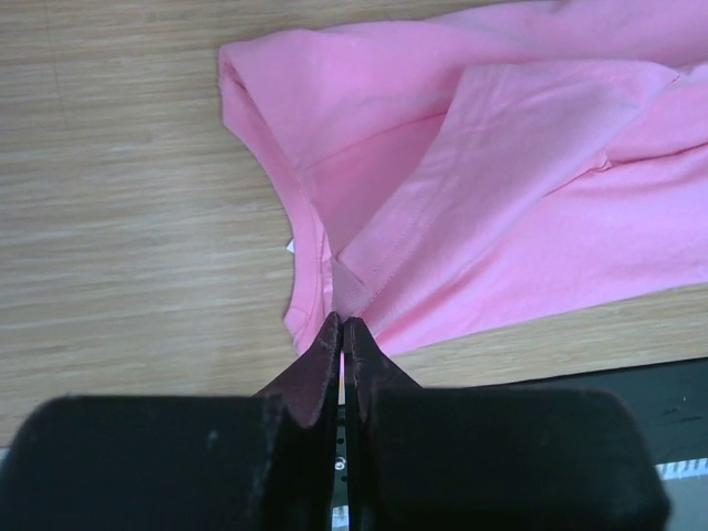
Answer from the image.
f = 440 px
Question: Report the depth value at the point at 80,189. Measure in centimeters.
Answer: 28.4

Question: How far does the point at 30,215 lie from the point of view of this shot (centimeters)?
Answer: 28.6

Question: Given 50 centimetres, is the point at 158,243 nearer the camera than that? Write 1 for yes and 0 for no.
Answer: 1

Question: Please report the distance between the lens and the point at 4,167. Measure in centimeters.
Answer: 27.5

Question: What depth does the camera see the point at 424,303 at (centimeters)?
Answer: 32.7

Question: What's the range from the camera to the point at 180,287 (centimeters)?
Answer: 31.1

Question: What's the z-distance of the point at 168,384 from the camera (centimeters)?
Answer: 33.6

